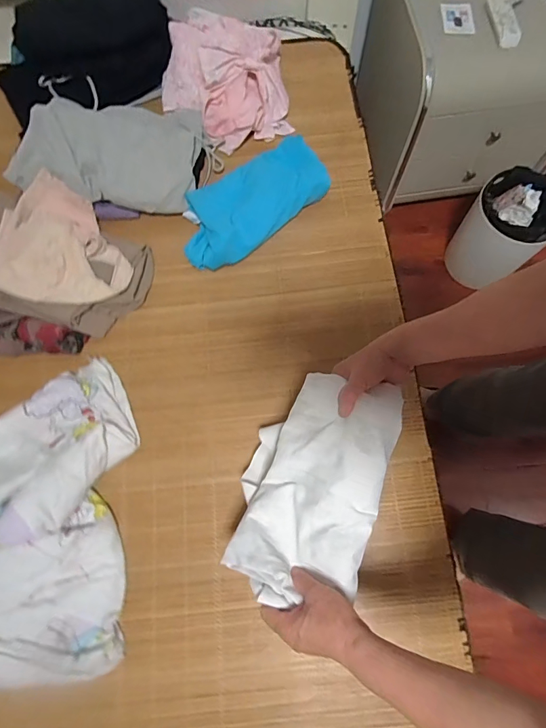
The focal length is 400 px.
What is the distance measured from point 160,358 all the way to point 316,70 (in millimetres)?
751

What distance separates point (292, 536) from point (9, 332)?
58.4cm

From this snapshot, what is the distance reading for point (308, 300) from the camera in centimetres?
74.3

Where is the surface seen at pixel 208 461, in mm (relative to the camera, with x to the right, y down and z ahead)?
(-110, 165, 670)

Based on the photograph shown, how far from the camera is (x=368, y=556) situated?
0.613m

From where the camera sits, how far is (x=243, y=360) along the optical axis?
0.723 metres

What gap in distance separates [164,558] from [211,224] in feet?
1.947

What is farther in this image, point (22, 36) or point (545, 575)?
point (22, 36)

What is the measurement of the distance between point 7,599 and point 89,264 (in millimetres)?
550

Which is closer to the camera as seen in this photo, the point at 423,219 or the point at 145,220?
the point at 145,220

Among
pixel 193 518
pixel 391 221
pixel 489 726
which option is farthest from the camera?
pixel 391 221

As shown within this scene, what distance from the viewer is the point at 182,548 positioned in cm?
63.3

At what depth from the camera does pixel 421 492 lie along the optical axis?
0.644 m

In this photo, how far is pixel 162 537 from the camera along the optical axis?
63.6 cm

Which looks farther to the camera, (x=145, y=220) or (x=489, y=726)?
(x=145, y=220)

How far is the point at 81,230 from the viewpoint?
75.2 centimetres

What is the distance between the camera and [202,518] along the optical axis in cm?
64.3

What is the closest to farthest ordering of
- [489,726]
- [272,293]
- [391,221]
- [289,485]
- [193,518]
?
[489,726] < [289,485] < [193,518] < [272,293] < [391,221]

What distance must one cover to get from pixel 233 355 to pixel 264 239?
0.240 meters

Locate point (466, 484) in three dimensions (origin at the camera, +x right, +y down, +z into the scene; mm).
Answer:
(530, 329, 1072)

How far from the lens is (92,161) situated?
0.735m

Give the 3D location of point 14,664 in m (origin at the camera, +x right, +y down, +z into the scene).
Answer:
(-0.363, 0.423, 0.556)

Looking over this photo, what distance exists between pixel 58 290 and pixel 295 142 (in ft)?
1.719
